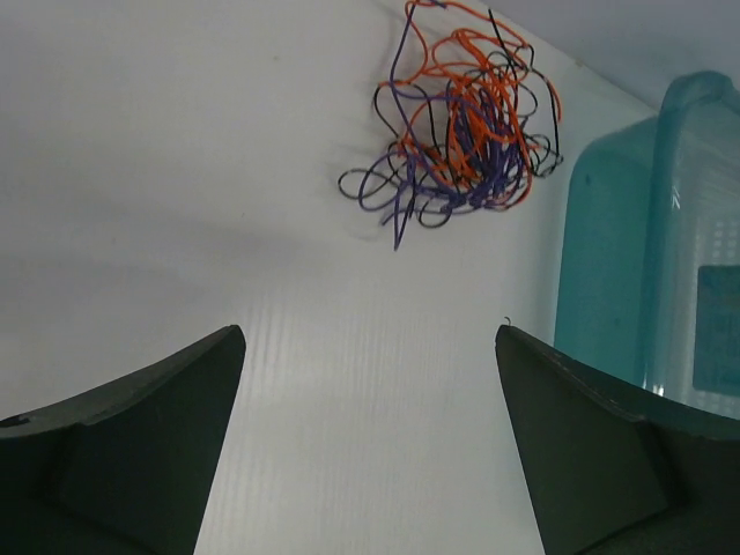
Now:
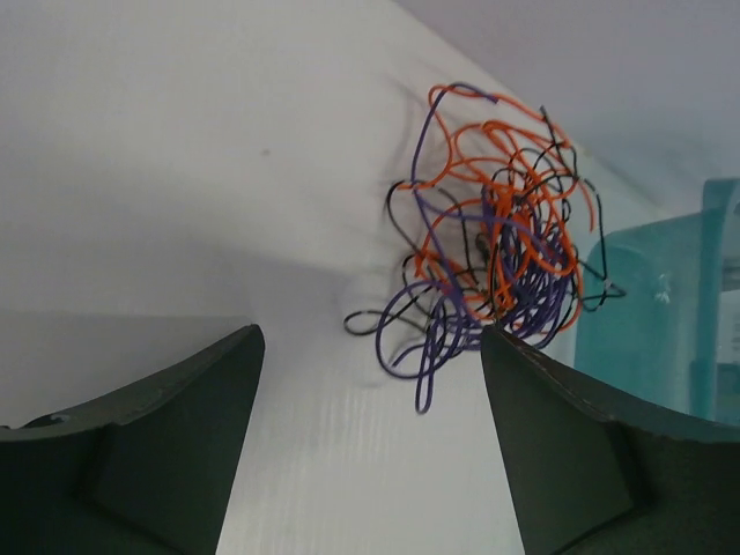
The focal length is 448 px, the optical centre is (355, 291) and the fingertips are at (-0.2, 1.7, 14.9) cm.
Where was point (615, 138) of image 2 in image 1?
[601, 46]
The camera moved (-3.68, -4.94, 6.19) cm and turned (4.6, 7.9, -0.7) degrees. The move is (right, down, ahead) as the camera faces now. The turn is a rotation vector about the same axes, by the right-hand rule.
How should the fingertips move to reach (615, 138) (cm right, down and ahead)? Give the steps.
In image 1: (601, 46)
Lens distortion: small
With the camera's turn undone = (601, 46) rotated by (-4.6, -7.9, 0.7) degrees = (521, 106)
Parallax in x = 521 - 615 = -94 px
Pixels from centre = 521 - 355 = 166 px
Depth = (focal length * move right - pixels from centre * move ahead) / parallax = (448 * (-3.68) - 166 * 6.19) / (-94) = (-1648.64 - 1027.54) / (-94) = -2676.18 / (-94) = 28.5 cm
Right of the camera ≈ 17.3 cm
Down from the camera ≈ -10.2 cm
Offset = (right, down, depth) - fingertips = (17.3, -10.2, 28.5) - (-0.2, 1.7, 14.9) = (17.5, -11.9, 13.6) cm
Would closing now pinch that exact spot? no
